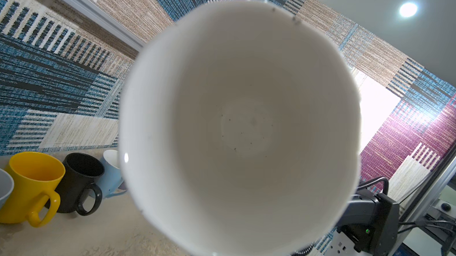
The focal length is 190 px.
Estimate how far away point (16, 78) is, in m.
0.41
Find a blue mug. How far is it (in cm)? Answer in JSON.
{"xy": [111, 180], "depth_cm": 50.1}
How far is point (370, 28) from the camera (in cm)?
73.6
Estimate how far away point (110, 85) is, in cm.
62.3
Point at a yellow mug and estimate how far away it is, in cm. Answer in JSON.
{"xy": [36, 171], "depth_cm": 38.7}
